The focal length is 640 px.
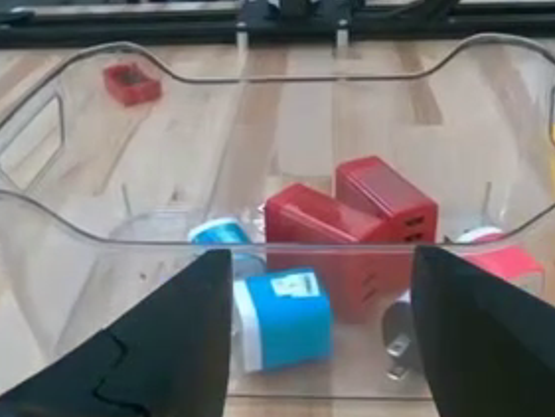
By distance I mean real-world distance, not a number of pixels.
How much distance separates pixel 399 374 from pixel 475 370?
0.19m

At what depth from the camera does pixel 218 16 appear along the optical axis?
748 mm

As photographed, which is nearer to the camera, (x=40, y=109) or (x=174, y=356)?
(x=174, y=356)

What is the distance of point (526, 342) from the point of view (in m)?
0.07

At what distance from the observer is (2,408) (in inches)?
1.44

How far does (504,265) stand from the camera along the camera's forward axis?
0.745 ft

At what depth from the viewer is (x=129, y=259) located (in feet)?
0.77

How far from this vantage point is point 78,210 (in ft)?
1.39

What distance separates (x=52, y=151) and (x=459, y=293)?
28.0 cm

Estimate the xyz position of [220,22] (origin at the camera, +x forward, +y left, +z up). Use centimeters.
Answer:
(72.3, 6.6, 21.4)

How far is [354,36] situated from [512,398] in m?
0.67

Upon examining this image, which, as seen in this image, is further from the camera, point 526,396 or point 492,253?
point 492,253

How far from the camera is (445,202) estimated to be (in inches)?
16.03

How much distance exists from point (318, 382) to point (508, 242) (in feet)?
0.34

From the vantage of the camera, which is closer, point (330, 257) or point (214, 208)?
point (330, 257)

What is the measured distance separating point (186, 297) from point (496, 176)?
38.3cm

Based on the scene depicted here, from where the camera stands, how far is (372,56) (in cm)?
66.0

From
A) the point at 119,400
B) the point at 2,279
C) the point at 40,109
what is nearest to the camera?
the point at 119,400

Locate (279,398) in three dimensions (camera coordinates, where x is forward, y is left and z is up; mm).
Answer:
(285, -1, -82)

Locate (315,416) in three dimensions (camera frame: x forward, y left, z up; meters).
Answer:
(0.276, -0.016, -0.087)

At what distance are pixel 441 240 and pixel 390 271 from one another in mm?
154

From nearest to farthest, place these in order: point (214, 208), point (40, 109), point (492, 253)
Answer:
point (492, 253) → point (40, 109) → point (214, 208)

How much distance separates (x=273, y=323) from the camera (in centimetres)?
25.1
